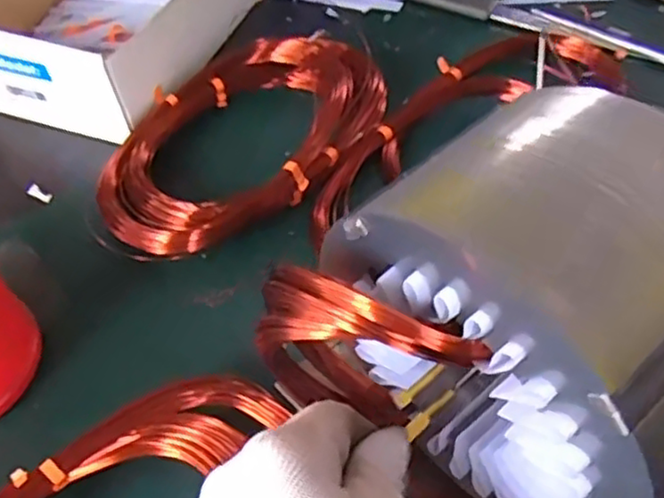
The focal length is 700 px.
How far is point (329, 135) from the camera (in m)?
0.481
